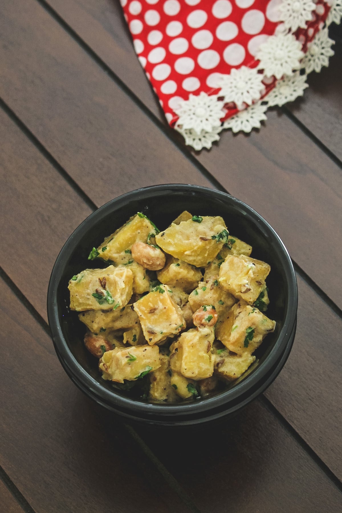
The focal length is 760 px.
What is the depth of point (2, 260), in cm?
42.1
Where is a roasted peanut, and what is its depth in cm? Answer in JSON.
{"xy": [148, 256], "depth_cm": 33.9}
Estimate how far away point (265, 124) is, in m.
0.438
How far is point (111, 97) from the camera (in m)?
0.447
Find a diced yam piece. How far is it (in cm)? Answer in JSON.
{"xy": [194, 240], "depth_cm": 34.1}
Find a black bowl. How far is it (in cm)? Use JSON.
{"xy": [162, 217], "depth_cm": 36.7}
